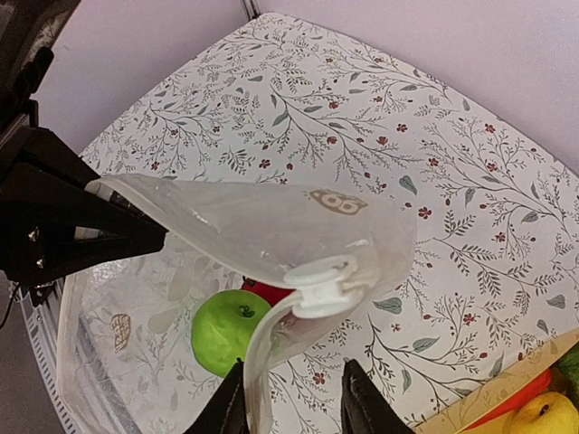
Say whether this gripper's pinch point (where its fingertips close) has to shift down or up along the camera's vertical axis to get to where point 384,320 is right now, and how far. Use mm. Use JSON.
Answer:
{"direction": "down", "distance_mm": 66}

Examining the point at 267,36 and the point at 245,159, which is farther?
the point at 267,36

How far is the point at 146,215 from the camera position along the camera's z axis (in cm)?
13.1

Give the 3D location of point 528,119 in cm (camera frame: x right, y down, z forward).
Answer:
(37.4, -15.0, 36.9)

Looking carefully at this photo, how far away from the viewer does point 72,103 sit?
547mm

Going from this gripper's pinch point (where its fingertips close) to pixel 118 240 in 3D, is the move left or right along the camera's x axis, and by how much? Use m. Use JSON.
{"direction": "left", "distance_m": 0.085}

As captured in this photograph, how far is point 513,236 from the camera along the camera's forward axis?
12.72 inches

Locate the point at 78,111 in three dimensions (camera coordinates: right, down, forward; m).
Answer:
(-0.491, -0.239, 0.568)

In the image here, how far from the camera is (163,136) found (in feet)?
1.752

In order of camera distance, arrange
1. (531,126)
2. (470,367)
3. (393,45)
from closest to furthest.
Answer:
(470,367) < (531,126) < (393,45)

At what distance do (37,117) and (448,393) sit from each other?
421mm

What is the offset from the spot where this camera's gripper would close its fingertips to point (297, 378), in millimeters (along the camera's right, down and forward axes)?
(6, 130, 219)

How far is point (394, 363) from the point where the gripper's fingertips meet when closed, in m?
0.257

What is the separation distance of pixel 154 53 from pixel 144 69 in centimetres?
4.4

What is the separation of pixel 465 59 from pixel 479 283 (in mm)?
343

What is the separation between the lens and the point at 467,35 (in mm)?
358

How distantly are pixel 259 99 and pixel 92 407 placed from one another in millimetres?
571

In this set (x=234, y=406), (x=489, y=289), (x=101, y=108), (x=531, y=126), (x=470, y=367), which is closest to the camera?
(x=234, y=406)

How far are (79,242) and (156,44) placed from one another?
67.3 cm

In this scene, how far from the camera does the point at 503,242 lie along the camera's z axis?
32.3 cm

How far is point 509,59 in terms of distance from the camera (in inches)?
12.89

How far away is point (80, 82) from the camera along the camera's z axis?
1.740 ft

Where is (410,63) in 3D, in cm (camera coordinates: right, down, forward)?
(22.2, -28.1, 49.6)

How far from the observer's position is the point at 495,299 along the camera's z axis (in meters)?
0.298

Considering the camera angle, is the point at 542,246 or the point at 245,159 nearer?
the point at 542,246

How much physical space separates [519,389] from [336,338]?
212 millimetres

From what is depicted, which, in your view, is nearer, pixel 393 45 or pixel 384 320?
pixel 384 320
